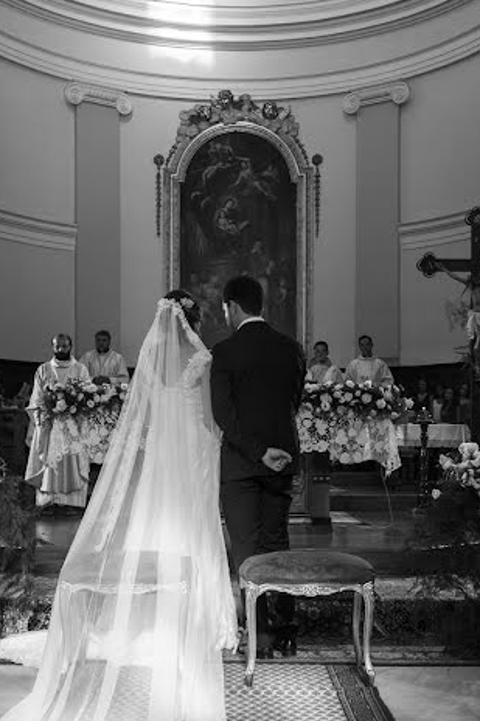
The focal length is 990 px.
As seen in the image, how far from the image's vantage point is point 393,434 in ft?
26.5

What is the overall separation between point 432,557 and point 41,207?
10529 mm

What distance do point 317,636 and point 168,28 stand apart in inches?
479

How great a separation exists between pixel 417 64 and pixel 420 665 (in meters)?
11.6

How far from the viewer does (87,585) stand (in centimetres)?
411

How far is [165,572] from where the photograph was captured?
13.3ft

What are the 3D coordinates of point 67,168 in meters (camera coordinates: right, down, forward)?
(-2.57, -2.86, 14.83)

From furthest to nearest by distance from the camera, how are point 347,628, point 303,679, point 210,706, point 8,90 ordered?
point 8,90 → point 347,628 → point 303,679 → point 210,706

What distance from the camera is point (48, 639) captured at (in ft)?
13.2

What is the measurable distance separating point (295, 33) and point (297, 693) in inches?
510

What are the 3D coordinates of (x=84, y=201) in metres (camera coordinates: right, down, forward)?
(-2.33, -2.39, 14.92)

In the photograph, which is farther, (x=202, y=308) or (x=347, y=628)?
(x=202, y=308)

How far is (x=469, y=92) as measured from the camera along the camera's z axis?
14127 millimetres

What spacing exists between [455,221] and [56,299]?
591 centimetres

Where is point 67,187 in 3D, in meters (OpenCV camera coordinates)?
(-2.58, -2.59, 14.86)

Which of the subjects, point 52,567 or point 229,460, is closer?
point 229,460

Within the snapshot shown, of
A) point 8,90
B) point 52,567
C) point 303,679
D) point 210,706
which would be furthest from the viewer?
point 8,90

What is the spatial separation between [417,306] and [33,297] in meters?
5.60

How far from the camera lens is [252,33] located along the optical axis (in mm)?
15672

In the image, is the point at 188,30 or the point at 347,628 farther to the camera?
the point at 188,30

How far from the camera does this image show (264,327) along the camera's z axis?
195 inches

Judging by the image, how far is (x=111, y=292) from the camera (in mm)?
14919

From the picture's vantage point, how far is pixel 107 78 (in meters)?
15.2
